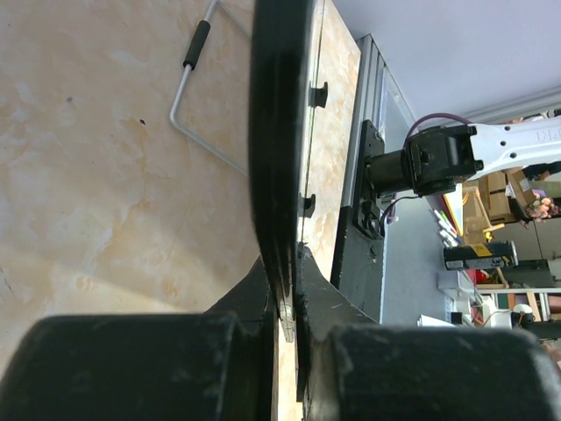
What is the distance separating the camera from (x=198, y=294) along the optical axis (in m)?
0.260

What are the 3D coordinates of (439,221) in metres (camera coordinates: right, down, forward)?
(0.381, 0.026, 0.841)

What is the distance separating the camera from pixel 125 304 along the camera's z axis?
0.707 feet

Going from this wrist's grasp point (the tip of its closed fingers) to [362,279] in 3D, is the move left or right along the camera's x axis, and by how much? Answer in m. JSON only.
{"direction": "right", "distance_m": 0.106}

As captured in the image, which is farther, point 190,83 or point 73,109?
point 190,83

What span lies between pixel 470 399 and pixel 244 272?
28.0 cm

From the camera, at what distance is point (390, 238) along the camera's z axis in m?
0.582

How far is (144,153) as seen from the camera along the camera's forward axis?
0.794ft

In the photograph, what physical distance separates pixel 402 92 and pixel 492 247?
40.1 centimetres

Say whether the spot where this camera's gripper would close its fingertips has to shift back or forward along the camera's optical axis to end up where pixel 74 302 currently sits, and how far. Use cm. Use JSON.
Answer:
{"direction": "forward", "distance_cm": 4.3}

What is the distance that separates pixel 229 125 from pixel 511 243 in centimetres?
69.8

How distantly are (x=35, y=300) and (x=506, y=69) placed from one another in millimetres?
832

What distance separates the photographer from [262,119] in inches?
2.07

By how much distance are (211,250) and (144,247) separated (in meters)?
0.059

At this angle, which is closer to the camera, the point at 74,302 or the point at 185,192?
the point at 74,302

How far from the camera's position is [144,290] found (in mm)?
227

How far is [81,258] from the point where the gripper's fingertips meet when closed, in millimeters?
130

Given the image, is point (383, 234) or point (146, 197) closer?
point (146, 197)

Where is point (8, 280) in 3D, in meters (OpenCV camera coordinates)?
(-0.139, 0.035, 0.170)

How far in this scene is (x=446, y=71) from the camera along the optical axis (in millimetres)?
713

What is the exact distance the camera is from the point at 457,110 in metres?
0.798

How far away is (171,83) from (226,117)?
0.060 metres

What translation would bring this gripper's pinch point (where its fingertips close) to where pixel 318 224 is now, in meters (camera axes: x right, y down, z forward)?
(0.040, -0.002, 0.265)

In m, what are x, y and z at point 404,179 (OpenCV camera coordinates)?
(0.172, -0.046, 0.491)

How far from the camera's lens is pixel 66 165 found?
200 millimetres

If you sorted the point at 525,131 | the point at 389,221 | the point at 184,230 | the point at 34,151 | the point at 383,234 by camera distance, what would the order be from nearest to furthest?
the point at 34,151 → the point at 184,230 → the point at 525,131 → the point at 383,234 → the point at 389,221

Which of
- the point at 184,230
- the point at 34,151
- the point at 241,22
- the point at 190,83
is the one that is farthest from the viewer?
the point at 241,22
